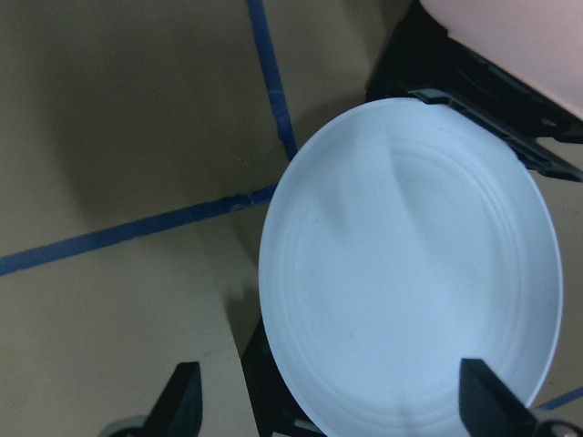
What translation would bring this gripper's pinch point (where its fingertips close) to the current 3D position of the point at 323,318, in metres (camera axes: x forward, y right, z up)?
(0.086, 0.005, 0.000)

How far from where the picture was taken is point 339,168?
0.241 m

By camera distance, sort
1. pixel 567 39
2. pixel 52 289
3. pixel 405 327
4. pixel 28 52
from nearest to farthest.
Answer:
pixel 567 39 → pixel 28 52 → pixel 52 289 → pixel 405 327

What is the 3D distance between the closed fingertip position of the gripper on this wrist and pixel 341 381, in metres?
0.089

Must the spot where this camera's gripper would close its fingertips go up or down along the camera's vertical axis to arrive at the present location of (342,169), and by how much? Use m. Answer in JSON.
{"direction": "up", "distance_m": 0.086}

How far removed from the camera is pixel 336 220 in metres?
0.248

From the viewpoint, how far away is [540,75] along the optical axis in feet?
0.594

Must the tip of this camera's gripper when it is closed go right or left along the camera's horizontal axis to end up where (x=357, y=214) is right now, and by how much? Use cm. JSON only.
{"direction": "right", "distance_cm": 2.6}

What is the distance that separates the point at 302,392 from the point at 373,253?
9.3 centimetres

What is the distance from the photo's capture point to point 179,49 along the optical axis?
23.8 cm

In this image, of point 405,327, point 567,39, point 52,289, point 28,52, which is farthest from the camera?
point 405,327

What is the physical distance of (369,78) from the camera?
26.7 centimetres

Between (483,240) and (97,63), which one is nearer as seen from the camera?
(97,63)

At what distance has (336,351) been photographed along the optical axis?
24.7cm

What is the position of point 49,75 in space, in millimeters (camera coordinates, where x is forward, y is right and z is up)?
(225, -130, 78)

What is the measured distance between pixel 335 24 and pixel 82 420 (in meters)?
0.288

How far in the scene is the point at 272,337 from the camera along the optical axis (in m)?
0.203

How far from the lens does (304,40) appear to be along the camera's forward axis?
0.254 m

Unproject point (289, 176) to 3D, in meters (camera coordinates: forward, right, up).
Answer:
(0.206, -0.002, 0.022)

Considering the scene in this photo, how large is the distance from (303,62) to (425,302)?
0.170 m

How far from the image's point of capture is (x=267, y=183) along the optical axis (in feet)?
0.860

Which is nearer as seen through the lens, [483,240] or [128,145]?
[128,145]

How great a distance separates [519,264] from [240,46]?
223 mm

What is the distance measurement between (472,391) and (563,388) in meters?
0.294

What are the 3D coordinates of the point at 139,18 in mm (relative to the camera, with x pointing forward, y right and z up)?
(231, -84, 111)

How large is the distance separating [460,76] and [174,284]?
7.94 inches
